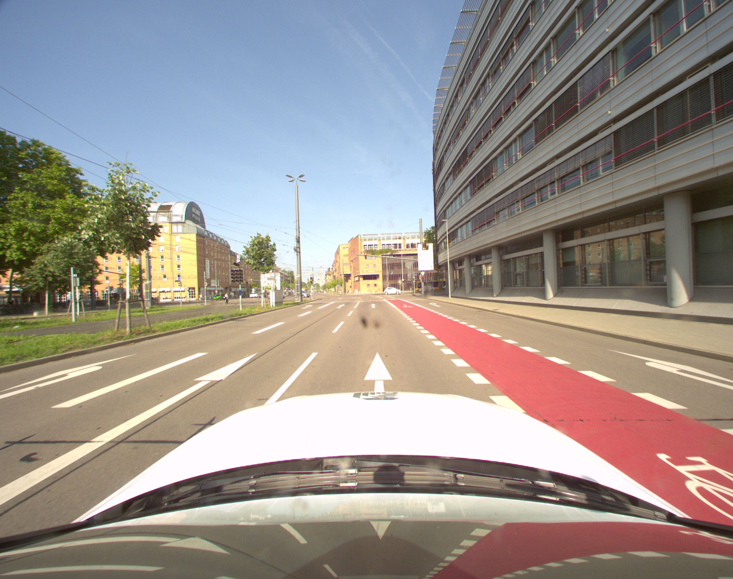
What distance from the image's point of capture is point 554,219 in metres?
14.1

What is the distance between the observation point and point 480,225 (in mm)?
22616

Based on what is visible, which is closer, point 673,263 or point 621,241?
point 673,263

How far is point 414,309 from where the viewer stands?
18895mm

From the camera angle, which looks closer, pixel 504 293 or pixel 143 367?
pixel 143 367

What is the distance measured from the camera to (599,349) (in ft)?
21.3

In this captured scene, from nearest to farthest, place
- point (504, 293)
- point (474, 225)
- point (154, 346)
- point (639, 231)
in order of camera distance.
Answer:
point (154, 346) < point (639, 231) < point (504, 293) < point (474, 225)

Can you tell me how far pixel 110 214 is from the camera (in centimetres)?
878

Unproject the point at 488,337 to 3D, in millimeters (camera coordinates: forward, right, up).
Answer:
(8139, 3480, -1471)

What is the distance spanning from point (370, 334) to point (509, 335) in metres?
4.32

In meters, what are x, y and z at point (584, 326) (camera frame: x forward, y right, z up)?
(9.24, 7.16, -1.27)

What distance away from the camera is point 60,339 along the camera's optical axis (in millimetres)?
10260

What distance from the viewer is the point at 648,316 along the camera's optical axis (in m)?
10.3

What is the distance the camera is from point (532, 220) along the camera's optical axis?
623 inches

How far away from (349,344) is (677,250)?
38.2 ft

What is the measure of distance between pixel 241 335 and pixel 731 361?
39.7 feet

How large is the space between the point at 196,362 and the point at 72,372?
6.78 ft

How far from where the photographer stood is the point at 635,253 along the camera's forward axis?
11831mm

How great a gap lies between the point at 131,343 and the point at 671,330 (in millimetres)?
15487

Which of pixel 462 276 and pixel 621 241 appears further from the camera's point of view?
pixel 462 276

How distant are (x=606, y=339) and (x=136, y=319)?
84.7 ft

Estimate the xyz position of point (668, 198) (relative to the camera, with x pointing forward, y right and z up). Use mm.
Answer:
(9583, 10373, 3098)

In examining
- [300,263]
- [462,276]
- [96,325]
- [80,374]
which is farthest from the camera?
[462,276]
